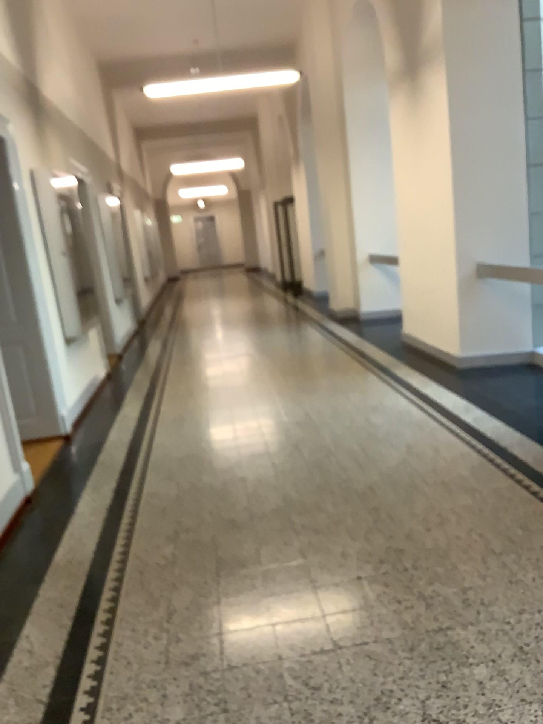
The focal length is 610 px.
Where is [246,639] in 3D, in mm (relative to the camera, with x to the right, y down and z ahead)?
(-98, 1036, 2275)

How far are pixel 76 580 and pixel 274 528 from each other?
962mm

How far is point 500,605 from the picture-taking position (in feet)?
7.56

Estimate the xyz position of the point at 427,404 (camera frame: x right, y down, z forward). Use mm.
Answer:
(1182, 341, 4695)

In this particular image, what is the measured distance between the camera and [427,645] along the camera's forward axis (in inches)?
84.1

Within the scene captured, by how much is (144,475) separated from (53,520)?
67cm

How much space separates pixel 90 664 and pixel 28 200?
143 inches

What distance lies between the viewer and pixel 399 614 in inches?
91.1

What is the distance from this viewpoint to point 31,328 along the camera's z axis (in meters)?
4.75

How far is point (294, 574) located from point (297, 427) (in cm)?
192

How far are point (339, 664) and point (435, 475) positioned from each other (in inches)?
62.6

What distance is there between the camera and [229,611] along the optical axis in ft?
8.05

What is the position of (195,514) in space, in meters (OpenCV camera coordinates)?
(-0.42, 0.84, 3.33)

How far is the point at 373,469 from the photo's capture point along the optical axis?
12.0 feet

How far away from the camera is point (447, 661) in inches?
80.7

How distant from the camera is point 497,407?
444 cm

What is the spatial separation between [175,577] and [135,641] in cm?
43

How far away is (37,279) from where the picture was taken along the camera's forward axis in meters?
4.78
